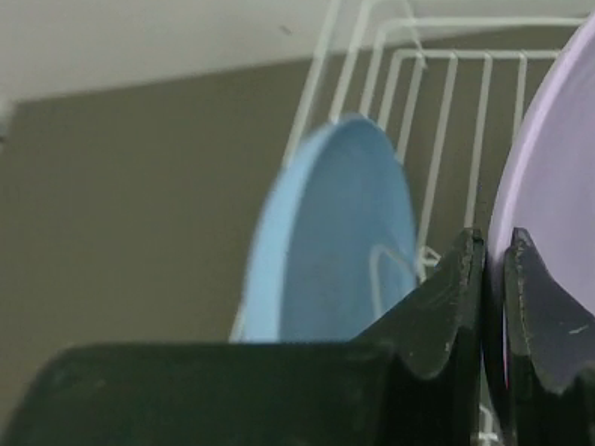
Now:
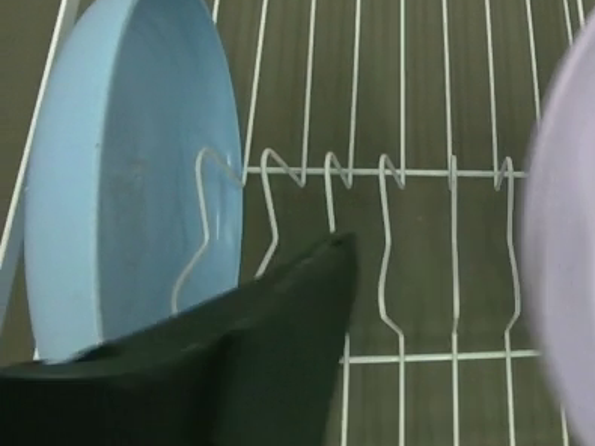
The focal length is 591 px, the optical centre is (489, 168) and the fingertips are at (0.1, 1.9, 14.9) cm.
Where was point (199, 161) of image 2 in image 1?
[376, 258]
